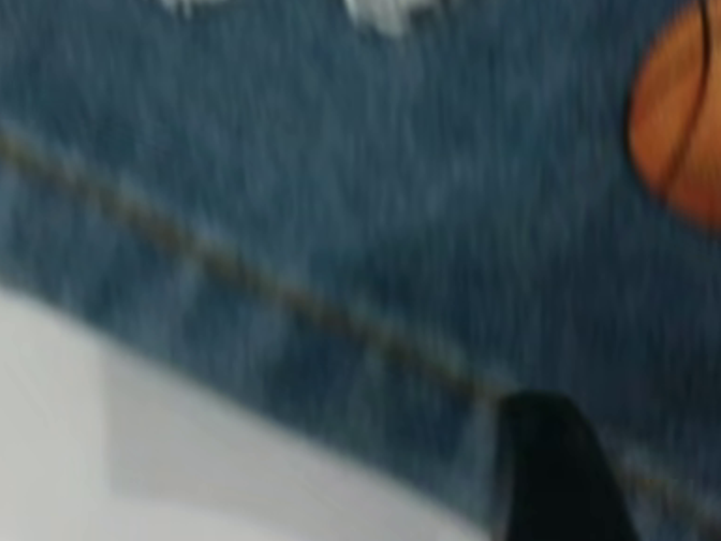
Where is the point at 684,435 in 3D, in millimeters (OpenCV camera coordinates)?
(37, 19, 134)

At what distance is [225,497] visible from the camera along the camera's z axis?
151 millimetres

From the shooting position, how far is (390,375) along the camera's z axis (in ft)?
0.448

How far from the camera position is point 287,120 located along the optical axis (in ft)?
0.411

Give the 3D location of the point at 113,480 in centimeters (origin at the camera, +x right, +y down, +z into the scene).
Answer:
(-3.2, 2.7, 15.0)

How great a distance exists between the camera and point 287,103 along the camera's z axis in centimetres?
12.4

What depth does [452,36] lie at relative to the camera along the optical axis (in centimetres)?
12.2

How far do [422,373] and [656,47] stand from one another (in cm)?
4.5

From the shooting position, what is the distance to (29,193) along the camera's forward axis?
130 millimetres

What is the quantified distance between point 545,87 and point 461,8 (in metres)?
0.012

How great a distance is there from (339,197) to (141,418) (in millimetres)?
41

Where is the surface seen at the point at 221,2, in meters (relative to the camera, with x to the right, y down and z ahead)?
(-0.015, -0.029, 0.120)

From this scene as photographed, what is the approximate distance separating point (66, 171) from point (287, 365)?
3.5cm

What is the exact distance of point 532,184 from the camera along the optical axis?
0.418 feet

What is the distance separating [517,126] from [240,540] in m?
0.067

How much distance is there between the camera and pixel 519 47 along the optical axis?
0.122 m

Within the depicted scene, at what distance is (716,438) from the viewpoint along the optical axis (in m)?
0.133
